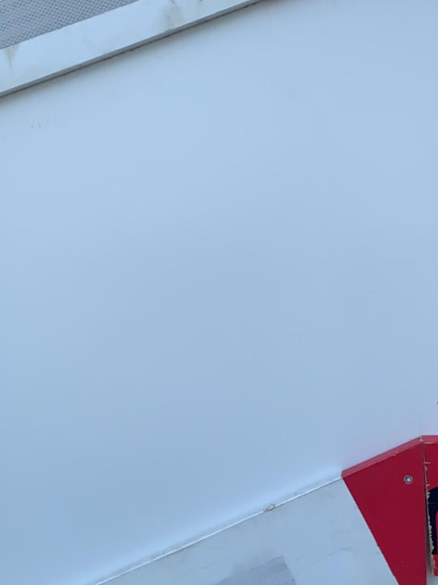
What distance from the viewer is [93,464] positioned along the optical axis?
43.5 inches

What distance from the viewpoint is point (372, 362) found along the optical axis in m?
1.02

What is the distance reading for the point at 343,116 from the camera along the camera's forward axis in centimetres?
99

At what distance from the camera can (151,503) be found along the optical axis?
3.61ft

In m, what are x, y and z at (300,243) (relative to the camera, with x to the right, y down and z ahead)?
(0.09, -0.05, 1.02)

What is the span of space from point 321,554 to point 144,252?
15.3 inches

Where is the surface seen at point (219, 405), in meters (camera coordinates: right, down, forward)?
(0.00, 0.13, 1.06)

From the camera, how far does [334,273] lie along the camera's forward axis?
1014 millimetres

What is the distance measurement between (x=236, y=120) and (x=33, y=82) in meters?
0.25

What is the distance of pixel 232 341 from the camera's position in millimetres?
1049

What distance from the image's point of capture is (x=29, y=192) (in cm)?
106

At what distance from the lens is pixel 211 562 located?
1074 millimetres

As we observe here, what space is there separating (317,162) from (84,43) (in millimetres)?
298

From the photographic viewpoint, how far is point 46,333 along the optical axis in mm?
1088

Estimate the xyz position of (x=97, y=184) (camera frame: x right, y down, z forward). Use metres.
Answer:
(-0.14, -0.13, 1.05)
